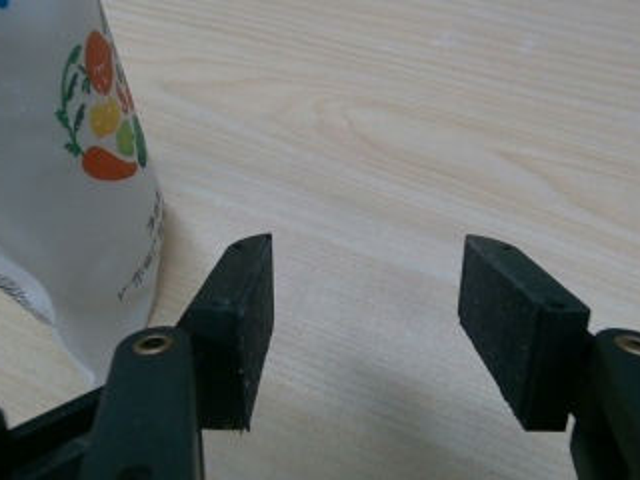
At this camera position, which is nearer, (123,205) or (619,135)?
(123,205)

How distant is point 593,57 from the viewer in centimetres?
21.6

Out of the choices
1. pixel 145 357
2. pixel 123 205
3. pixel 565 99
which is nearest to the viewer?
pixel 145 357

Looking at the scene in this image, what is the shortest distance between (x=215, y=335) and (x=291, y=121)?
13.9 cm

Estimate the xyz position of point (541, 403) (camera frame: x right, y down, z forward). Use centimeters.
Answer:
(3.7, 2.7, 7.2)

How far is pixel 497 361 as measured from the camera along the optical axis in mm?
81

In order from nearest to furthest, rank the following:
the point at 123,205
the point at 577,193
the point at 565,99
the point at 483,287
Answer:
the point at 483,287, the point at 123,205, the point at 577,193, the point at 565,99

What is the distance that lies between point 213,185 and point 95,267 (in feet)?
0.23

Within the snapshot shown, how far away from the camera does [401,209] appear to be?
163mm

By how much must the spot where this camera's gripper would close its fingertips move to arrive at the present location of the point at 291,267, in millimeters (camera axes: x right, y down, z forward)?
(-22, 3, 38)

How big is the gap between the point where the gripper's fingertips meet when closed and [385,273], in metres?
0.04

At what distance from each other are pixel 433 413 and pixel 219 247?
8.9 cm

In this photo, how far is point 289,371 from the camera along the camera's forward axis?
0.429ft

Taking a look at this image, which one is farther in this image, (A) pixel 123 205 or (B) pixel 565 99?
(B) pixel 565 99

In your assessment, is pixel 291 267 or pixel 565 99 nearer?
pixel 291 267

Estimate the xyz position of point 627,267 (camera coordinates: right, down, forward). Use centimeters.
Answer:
(10.7, 0.9, 14.8)

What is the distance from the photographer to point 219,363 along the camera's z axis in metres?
0.07

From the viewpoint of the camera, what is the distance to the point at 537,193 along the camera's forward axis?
0.17 m

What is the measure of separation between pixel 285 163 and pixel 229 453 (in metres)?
0.11

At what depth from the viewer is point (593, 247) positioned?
0.15m

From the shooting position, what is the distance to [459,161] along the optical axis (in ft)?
0.58

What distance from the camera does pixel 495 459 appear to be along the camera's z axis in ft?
0.38

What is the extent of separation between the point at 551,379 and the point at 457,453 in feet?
0.19

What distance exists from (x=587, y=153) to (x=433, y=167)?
2.62 inches

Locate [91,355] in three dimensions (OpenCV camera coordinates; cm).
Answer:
(-6.1, 3.1, 11.6)

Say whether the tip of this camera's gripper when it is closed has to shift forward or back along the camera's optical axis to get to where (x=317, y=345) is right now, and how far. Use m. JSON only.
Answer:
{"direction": "forward", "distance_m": 0.023}

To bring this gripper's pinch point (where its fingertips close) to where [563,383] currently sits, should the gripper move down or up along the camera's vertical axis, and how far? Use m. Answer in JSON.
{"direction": "down", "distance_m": 0.017}
